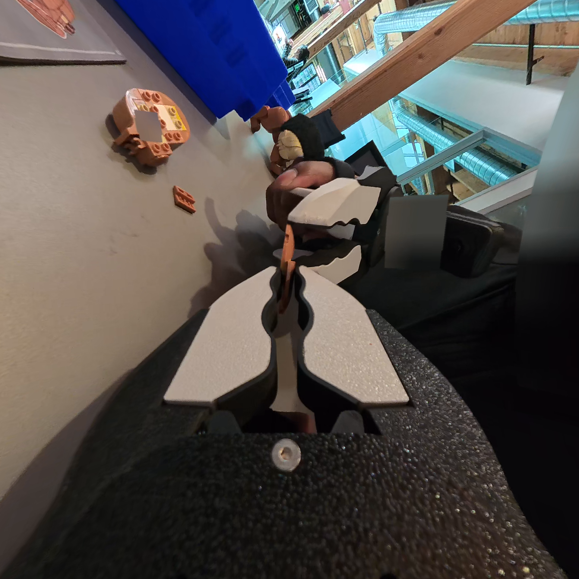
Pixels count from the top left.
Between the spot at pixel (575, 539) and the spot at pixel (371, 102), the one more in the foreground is the spot at pixel (575, 539).
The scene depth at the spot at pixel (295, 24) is 186.0 in.
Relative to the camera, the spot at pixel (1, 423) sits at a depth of 2.8 in.
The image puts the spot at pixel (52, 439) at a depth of 3.1 in.
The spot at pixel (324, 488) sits 1.7 in from the camera.
